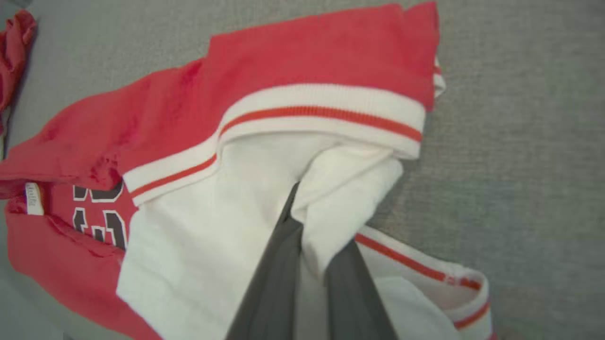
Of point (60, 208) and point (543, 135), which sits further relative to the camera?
point (60, 208)

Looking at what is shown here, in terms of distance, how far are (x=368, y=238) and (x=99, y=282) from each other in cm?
19.9

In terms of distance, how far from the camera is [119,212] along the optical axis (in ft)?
0.554

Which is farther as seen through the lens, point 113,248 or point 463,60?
point 113,248

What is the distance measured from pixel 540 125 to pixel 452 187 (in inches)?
1.50

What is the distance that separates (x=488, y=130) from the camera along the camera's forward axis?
0.289 ft

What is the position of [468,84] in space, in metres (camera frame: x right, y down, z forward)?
(0.067, -0.035, 0.092)

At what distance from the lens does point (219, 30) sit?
0.143 meters

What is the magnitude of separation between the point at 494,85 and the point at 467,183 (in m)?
0.040

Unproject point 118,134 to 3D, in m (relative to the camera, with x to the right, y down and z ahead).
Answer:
(-0.129, -0.025, 0.160)

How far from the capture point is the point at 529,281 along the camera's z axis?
0.081m

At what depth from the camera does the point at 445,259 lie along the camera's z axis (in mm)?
91

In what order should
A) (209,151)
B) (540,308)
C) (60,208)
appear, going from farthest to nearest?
(60,208), (209,151), (540,308)

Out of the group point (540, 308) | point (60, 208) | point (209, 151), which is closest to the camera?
point (540, 308)

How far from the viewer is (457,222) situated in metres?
0.090

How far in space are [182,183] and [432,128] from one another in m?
0.137

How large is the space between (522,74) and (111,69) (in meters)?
0.272

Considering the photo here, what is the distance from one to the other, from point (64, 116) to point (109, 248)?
12.5 centimetres

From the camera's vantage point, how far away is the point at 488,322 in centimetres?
8.2

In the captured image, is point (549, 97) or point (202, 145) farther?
point (202, 145)

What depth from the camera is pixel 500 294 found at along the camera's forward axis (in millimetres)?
84

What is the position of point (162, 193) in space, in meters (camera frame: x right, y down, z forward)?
(-0.088, 0.015, 0.146)

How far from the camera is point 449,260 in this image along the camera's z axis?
0.090 meters
